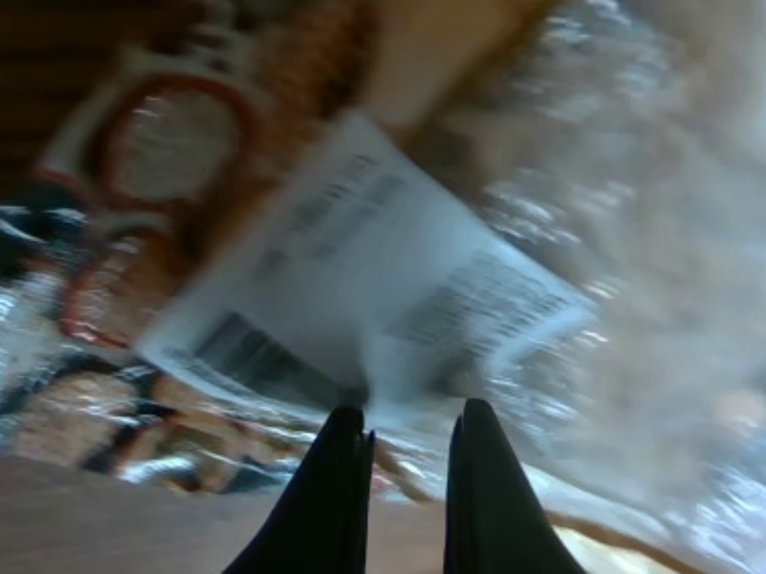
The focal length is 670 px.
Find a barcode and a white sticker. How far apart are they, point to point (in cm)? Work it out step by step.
Barcode: at (240, 352), depth ≈ 10.0 cm
White sticker: at (372, 297), depth ≈ 9.6 cm
Offset across the image ≈ 2.2 cm
Depth offset = 10.0 - 9.6 = 0.4 cm
Total distance = √(offset across the image² + depth offset²) = √(2.2² + 0.4²) = 2.2 cm
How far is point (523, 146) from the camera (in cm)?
9.1
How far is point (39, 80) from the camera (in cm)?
8.9
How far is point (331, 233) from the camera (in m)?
0.09
